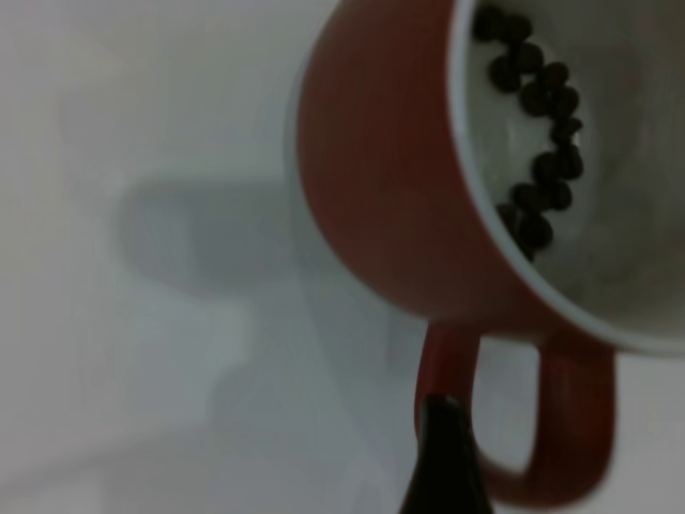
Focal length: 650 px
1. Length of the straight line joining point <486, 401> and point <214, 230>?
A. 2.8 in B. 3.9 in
B
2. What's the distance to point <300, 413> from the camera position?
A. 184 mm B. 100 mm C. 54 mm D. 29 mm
A
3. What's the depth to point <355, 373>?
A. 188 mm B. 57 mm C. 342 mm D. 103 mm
A
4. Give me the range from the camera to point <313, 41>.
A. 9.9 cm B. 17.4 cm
B
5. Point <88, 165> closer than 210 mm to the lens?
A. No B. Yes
B
